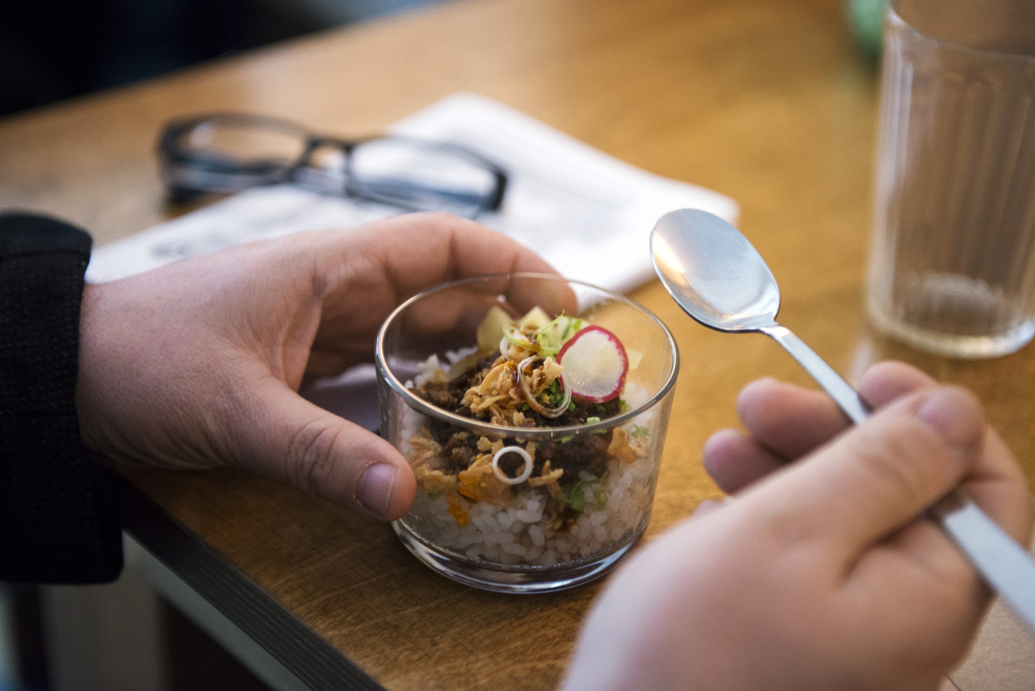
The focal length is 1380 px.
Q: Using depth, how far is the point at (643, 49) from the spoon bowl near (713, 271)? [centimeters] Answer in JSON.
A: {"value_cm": 36.0}
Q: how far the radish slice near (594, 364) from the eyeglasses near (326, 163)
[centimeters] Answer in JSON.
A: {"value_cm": 27.0}
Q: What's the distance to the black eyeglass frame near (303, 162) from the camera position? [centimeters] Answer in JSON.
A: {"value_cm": 57.9}
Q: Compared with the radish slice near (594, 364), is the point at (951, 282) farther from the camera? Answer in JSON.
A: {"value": true}
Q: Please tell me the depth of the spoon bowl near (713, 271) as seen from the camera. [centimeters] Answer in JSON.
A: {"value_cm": 38.1}
